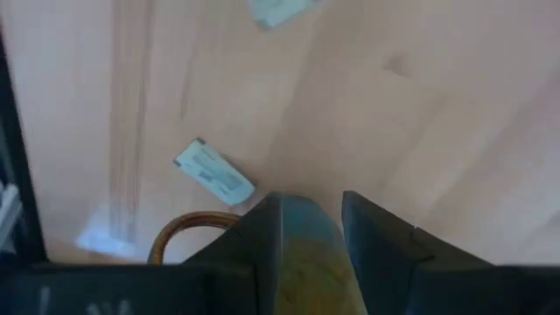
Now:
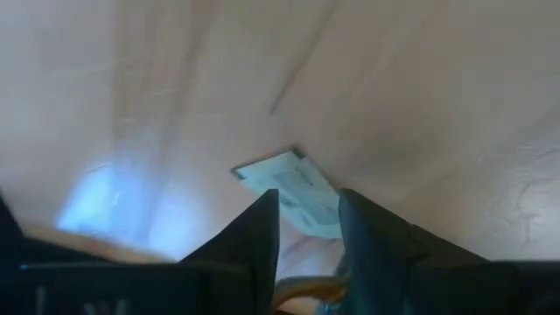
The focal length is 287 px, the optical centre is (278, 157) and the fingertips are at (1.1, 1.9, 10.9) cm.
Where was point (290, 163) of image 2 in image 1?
[198, 148]
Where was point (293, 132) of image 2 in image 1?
[196, 127]
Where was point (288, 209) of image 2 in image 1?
[210, 183]
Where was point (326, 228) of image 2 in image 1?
[236, 193]
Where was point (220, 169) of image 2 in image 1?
[165, 161]
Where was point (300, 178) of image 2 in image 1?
[207, 157]
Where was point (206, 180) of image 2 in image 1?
[161, 172]
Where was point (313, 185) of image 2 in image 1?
[214, 160]
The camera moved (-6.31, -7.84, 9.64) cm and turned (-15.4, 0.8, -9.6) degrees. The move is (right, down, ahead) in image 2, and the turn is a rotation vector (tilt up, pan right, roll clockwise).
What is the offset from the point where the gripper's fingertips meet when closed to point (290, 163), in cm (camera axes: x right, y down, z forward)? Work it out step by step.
In image 1: (198, 148)
Lens distortion: small
Without the rotation = (198, 148) rotated by (15.4, -0.8, 9.6) degrees = (199, 54)
Disparity in y = 54 - 163 = -109 px
Pixels from centre = 54 - 157 = -103 px
Depth = (focal length * move down - pixels from centre * move ahead) / disparity = (287 * (-7.84) - (-103) * 9.64) / (-109) = (-2250.08 - (-992.92)) / (-109) = -1257.16 / (-109) = 11.5 cm
Right of the camera = (x - centre x) * depth / focal length = (290 - 278) * 11.5 / 287 = 0.5 cm
Down from the camera = (y - centre y) * depth / focal length = (163 - 157) * 11.5 / 287 = 0.2 cm
From the fingertips = (right, down, depth) - fingertips = (0.5, 0.2, 11.5) - (1.1, 1.9, 10.9) = (-0.6, -1.7, 0.6) cm
Is that point where the fingertips would close? maybe
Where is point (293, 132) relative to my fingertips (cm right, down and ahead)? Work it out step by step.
In image 1: (196, 127)
Lens distortion: small
Without the rotation = (196, 127) rotated by (15.4, -0.8, 9.6) degrees = (199, 30)
Disparity in y = 30 - 132 = -102 px
Pixels from centre = 30 - 157 = -127 px
Depth = (focal length * move down - pixels from centre * move ahead) / disparity = (287 * (-7.84) - (-127) * 9.64) / (-102) = (-2250.08 - (-1224.28)) / (-102) = -1025.8 / (-102) = 10.1 cm
Right of the camera = (x - centre x) * depth / focal length = (293 - 278) * 10.1 / 287 = 0.5 cm
Down from the camera = (y - centre y) * depth / focal length = (132 - 157) * 10.1 / 287 = -0.9 cm
From the fingertips = (right, down, depth) - fingertips = (0.5, -0.9, 10.1) - (1.1, 1.9, 10.9) = (-0.6, -2.8, -0.8) cm
Is that point where the fingertips would close? no
